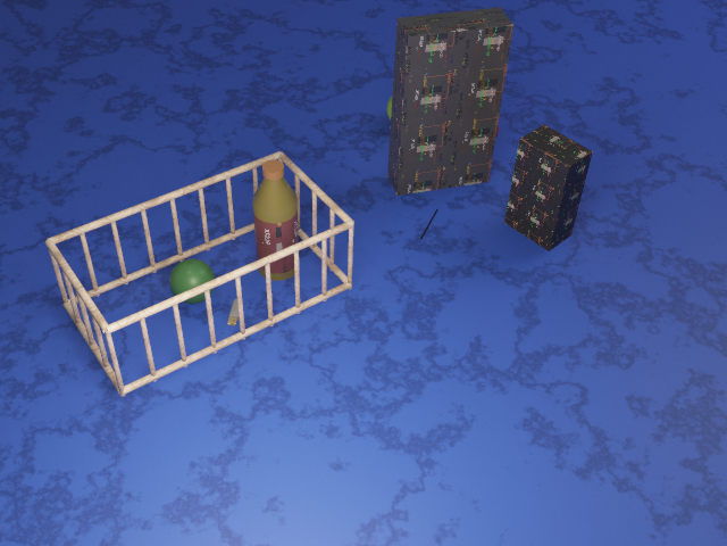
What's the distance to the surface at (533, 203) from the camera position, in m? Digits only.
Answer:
1.41
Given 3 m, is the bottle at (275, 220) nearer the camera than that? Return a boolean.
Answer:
True
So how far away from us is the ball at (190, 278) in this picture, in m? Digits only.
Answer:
1.28
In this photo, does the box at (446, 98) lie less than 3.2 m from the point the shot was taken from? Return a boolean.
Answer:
True
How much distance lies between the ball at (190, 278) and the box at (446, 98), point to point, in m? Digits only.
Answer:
0.49
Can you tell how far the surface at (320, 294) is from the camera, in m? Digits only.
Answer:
1.35
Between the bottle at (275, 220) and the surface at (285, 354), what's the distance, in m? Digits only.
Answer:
0.19
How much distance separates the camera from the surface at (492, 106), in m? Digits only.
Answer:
1.45
